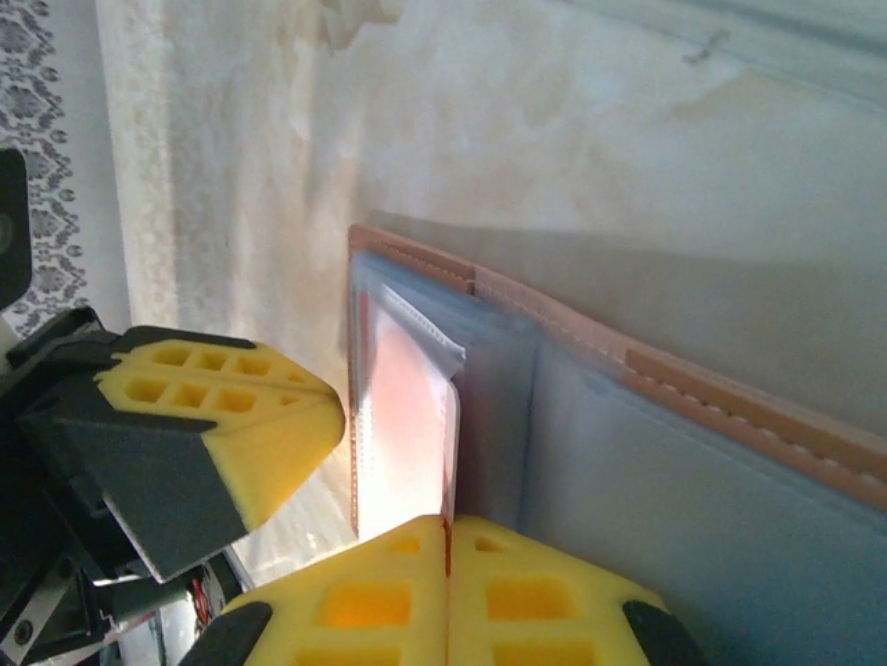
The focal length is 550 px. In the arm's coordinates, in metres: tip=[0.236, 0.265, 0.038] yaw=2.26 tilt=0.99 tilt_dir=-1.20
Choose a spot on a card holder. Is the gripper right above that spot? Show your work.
Card holder: pixel (654, 468)
Spot straight below the gripper: (521, 515)
Error right in the picture ≈ 0.025 m
Error up in the picture ≈ 0.017 m
Picture right, in the arm's axes = (cos(yaw), sin(yaw)) = (cos(2.26), sin(2.26)) = (-0.636, 0.772)
Picture up, in the arm's axes = (-sin(yaw), cos(yaw)) = (-0.772, -0.636)
Move = error right × picture right + error up × picture up = 0.025 × (-0.636, 0.772) + 0.017 × (-0.772, -0.636) = (-0.029, 0.008) m
Target = tip + move = (0.236, 0.265) + (-0.029, 0.008) = (0.207, 0.273) m
Length of the move = √((-0.029)² + 0.008²) = 0.030 m
Lined up (within 0.02 m)? 0.030 ≥ 0.02, so no
